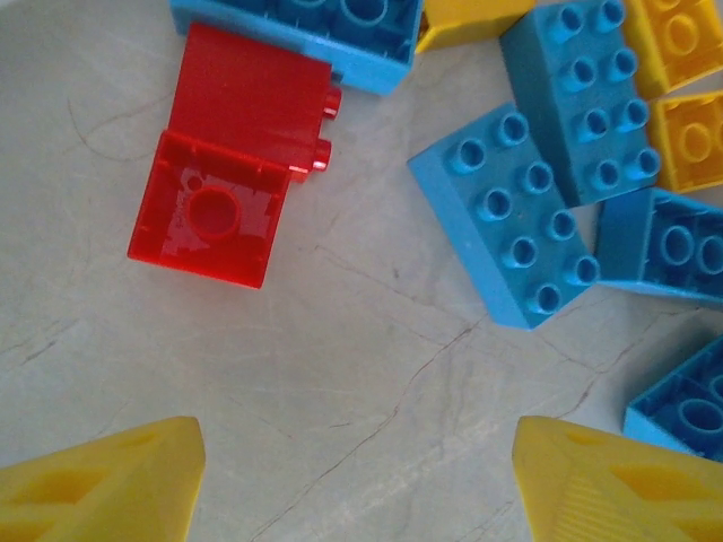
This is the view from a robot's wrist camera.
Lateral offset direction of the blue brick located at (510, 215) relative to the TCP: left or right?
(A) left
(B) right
B
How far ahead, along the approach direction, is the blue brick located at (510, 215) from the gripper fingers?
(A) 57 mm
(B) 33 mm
A
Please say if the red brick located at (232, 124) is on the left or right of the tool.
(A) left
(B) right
A
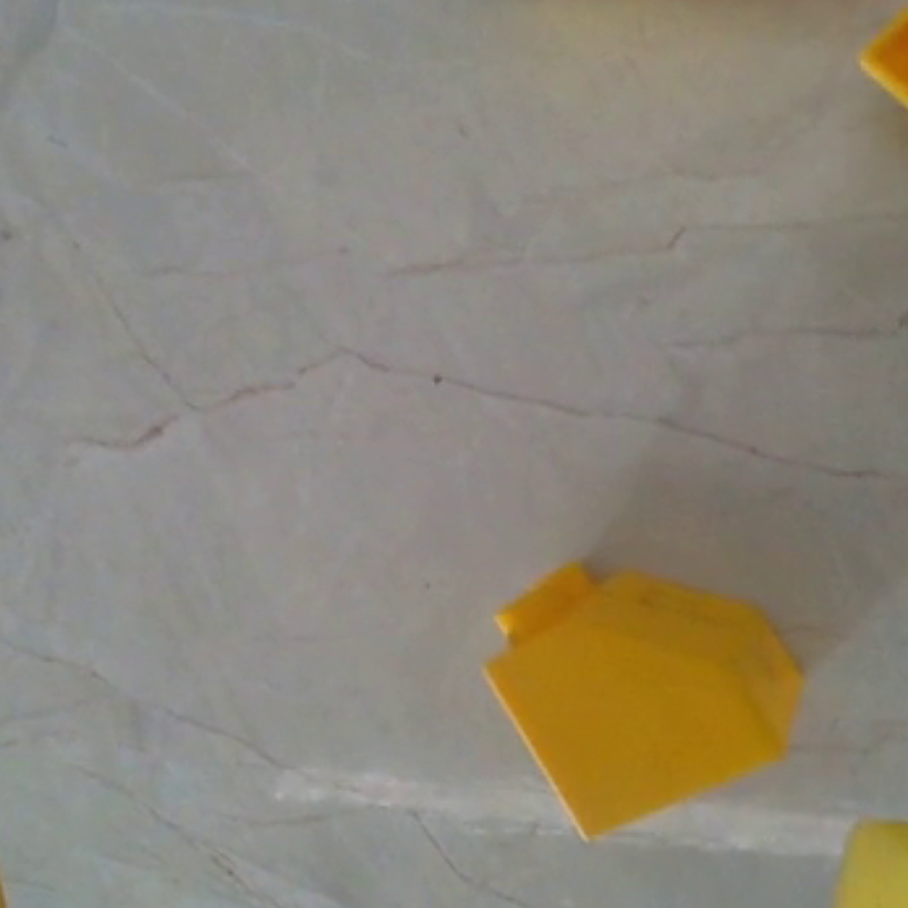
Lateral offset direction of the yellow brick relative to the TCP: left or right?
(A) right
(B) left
A
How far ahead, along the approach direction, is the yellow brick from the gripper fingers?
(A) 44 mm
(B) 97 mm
A
